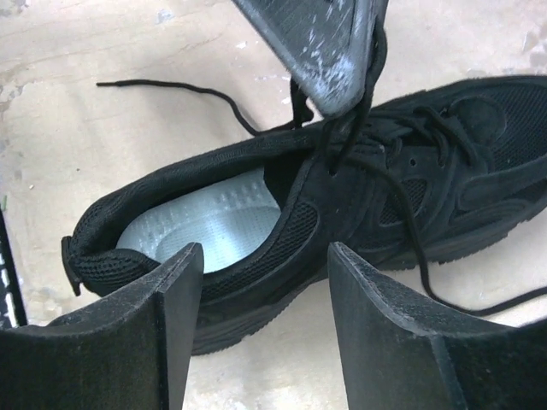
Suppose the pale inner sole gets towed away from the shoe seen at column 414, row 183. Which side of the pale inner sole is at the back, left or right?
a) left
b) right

b

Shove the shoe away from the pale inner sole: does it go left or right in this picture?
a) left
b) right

b

